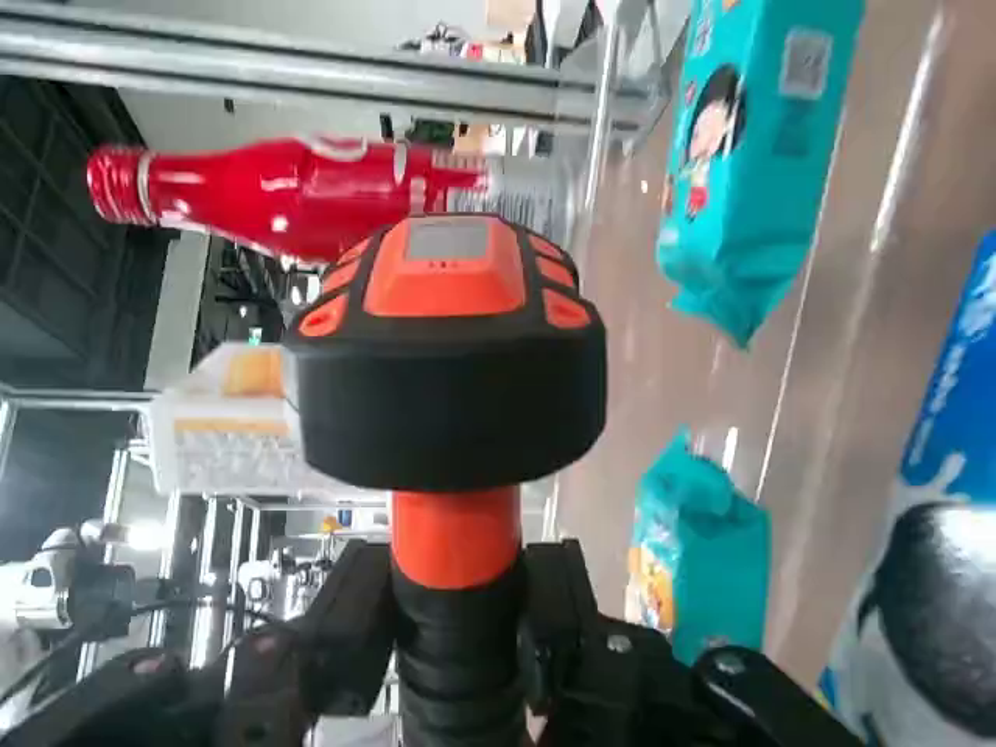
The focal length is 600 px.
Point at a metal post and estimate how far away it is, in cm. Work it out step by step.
Position in the image: (78, 45)
Endpoints: (291, 102), (299, 39)
Size in pixels = √((299 - 291)² + (102 - 39)²) = 64 px
Real size ≈ 5.0 cm
Distance = focal length × real size / size in pixels = 600 × 5.0 / 64 = 46.9 cm
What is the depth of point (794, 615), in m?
0.303
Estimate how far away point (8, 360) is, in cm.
421.9
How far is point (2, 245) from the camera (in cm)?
371.4
